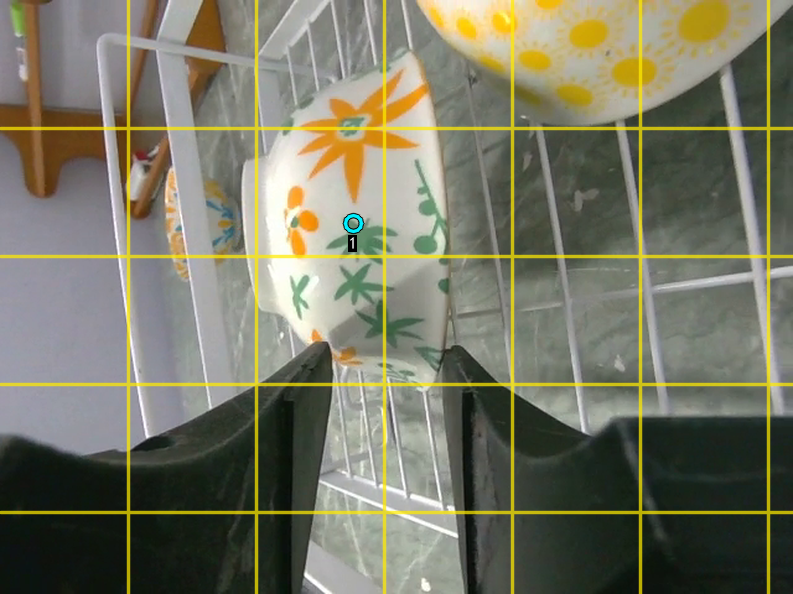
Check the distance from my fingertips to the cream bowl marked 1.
About 42 millimetres
